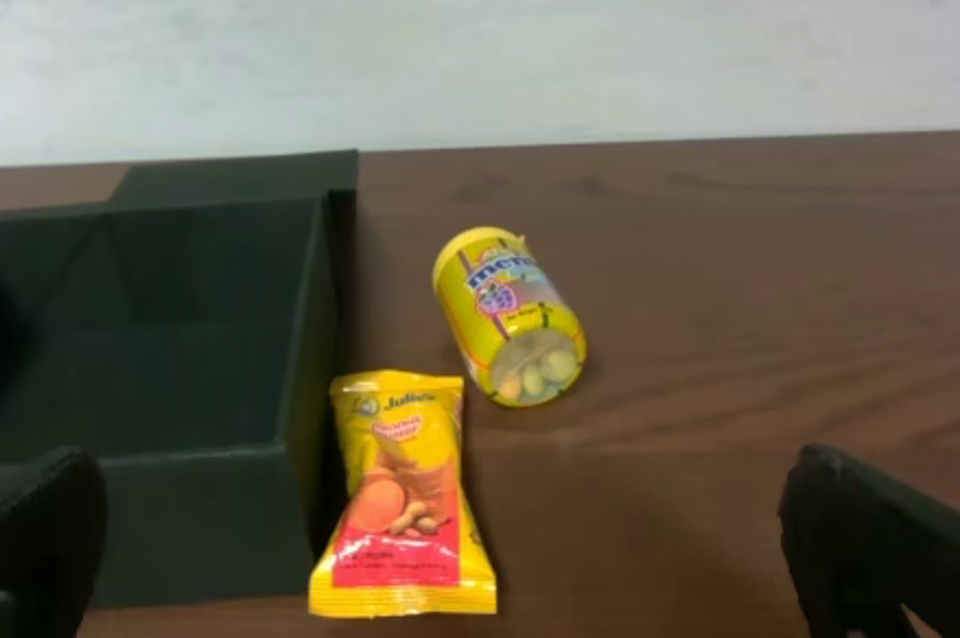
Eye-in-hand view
gripper lateral delta to the yellow peanut-butter packet @ (403, 564):
11 millimetres left
the yellow canister @ (514, 324) separation from fingertips:
221 millimetres
TCP approach offset of the yellow peanut-butter packet @ (403, 564):
108 millimetres
